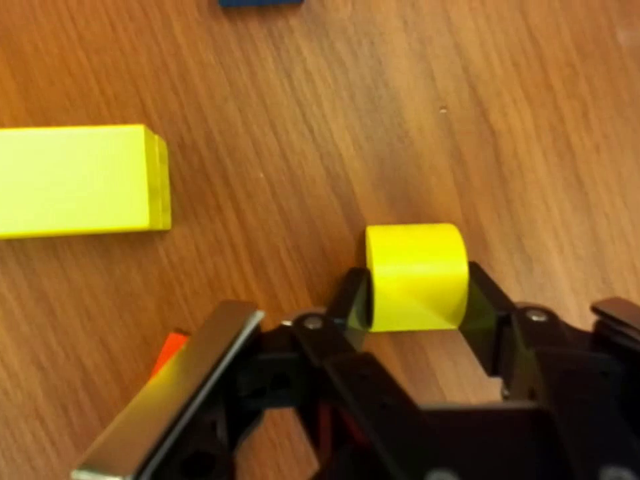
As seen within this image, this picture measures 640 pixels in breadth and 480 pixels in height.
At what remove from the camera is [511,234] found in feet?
0.600

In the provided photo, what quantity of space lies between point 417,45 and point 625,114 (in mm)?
85

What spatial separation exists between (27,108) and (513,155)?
17.5 centimetres

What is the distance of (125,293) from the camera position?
0.174 meters

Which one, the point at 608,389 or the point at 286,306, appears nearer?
the point at 608,389

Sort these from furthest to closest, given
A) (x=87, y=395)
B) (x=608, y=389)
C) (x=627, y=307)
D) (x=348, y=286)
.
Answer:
(x=87, y=395) > (x=348, y=286) > (x=627, y=307) > (x=608, y=389)

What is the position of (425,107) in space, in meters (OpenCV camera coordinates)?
(0.039, -0.049, 0.180)

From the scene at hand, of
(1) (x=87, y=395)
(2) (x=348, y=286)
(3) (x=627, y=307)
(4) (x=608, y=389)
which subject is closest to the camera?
(4) (x=608, y=389)

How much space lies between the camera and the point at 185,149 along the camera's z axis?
0.574 ft

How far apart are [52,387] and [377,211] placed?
13.0cm

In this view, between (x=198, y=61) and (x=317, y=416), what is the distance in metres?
0.128

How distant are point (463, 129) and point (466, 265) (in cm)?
5.6

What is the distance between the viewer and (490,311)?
129 millimetres

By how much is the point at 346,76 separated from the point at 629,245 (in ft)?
0.414

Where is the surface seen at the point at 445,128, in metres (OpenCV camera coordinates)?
(0.047, -0.042, 0.181)

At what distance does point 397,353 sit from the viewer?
0.103 meters

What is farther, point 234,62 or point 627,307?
point 234,62

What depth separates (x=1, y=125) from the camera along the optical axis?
172mm

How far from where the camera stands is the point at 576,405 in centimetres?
8.4

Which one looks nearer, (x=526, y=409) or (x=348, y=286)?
(x=526, y=409)

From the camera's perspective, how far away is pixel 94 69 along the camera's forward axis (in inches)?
6.82

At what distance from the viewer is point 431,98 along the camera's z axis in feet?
0.592

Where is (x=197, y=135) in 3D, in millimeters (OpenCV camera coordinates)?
(-43, -37, 175)
